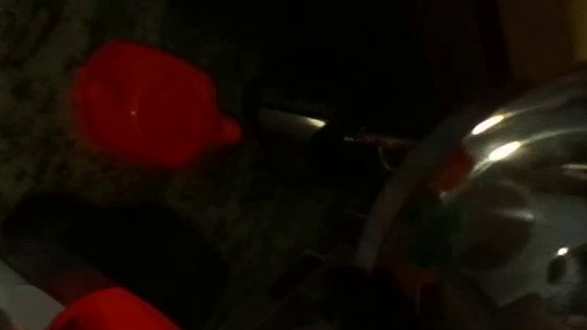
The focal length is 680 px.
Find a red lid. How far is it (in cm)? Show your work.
Pixel: (152, 120)
Edges: (139, 163), (175, 56)
Span in pixels = sqrt((175 - 139)**2 + (163 - 56)**2) = 113 px
True span ~ 13.7 cm
Distance from the camera = focal length * true span / span in pixels = 680 * 13.7 / 113 = 82.4 cm
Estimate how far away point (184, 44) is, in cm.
85.4
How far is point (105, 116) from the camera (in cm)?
80.8
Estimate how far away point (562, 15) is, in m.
0.388
